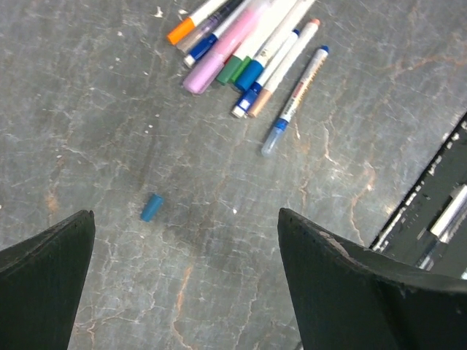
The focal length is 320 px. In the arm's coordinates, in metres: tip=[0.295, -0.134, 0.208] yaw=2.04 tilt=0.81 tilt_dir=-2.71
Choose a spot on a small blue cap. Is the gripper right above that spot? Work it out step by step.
Small blue cap: pixel (155, 203)
Going straight down, the gripper lands at: (179, 180)
Error right in the image ≈ -0.027 m
Error up in the image ≈ -0.024 m
Image right, in the arm's axes = (cos(yaw), sin(yaw)) = (cos(2.04), sin(2.04)) = (-0.452, 0.892)
Image up, in the arm's axes = (-sin(yaw), cos(yaw)) = (-0.892, -0.452)
Move = error right × image right + error up × image up = -0.027 × (-0.452, 0.892) + (-0.024) × (-0.892, -0.452) = (0.034, -0.013) m
Goal = tip + move = (0.295, -0.134) + (0.034, -0.013) = (0.329, -0.147) m
Length of the move = √(0.034² + (-0.013)²) = 0.036 m
Lined up (within 0.02 m)? 0.036 ≥ 0.02, so no
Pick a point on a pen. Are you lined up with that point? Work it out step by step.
Pen: pixel (318, 60)
Going straight down, the gripper lands at: (179, 180)
Error right in the image ≈ 0.150 m
Error up in the image ≈ 0.128 m
Image right, in the arm's axes = (cos(yaw), sin(yaw)) = (cos(2.04), sin(2.04)) = (-0.452, 0.892)
Image up, in the arm's axes = (-sin(yaw), cos(yaw)) = (-0.892, -0.452)
Move = error right × image right + error up × image up = 0.150 × (-0.452, 0.892) + 0.128 × (-0.892, -0.452) = (-0.182, 0.076) m
Goal = tip + move = (0.295, -0.134) + (-0.182, 0.076) = (0.113, -0.058) m
Length of the move = √((-0.182)² + 0.076²) = 0.197 m
Lined up (within 0.02 m)? 0.197 ≥ 0.02, so no
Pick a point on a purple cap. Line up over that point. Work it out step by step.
Purple cap: pixel (203, 73)
Going straight down, the gripper lands at: (179, 180)
Error right in the image ≈ 0.026 m
Error up in the image ≈ 0.110 m
Image right, in the arm's axes = (cos(yaw), sin(yaw)) = (cos(2.04), sin(2.04)) = (-0.452, 0.892)
Image up, in the arm's axes = (-sin(yaw), cos(yaw)) = (-0.892, -0.452)
Move = error right × image right + error up × image up = 0.026 × (-0.452, 0.892) + 0.110 × (-0.892, -0.452) = (-0.110, -0.027) m
Goal = tip + move = (0.295, -0.134) + (-0.110, -0.027) = (0.185, -0.161) m
Length of the move = √((-0.110)² + (-0.027)²) = 0.113 m
Already lined up (within 0.02 m)? 0.113 ≥ 0.02, so no
